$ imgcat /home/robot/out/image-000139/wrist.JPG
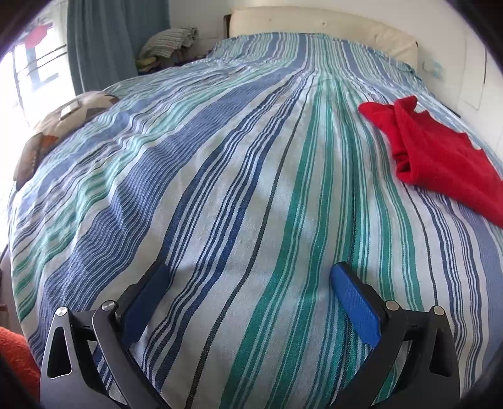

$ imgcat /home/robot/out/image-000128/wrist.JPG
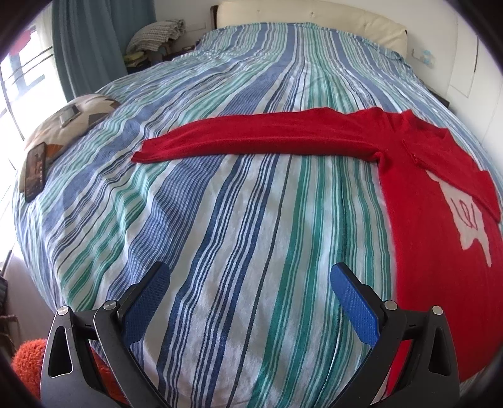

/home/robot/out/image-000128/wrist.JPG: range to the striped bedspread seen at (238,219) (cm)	16.8
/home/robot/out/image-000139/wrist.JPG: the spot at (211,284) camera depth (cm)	8.8
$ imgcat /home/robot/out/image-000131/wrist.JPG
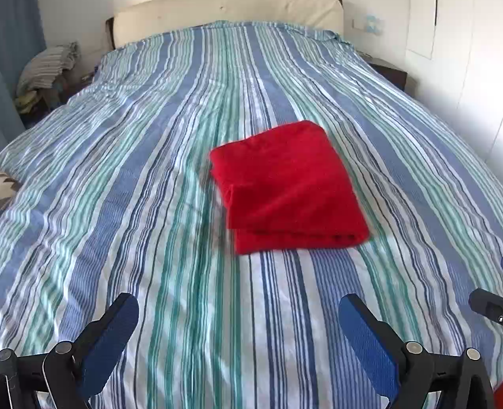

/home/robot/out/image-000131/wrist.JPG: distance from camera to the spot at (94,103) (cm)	85.1
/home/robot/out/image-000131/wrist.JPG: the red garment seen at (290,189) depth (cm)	31.9
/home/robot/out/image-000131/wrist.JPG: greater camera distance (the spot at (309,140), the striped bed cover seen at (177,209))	spot at (309,140)
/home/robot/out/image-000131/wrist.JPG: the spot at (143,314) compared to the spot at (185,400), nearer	spot at (185,400)
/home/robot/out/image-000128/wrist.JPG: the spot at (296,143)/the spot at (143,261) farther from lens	spot at (296,143)
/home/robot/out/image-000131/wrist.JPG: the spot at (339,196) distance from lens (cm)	30.2
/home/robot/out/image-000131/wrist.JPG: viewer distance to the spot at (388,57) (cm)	152.7
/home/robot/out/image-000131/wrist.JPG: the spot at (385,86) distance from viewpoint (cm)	82.4
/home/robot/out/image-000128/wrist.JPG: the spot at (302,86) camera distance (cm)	37.4
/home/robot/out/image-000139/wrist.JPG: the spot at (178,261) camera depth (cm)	9.6
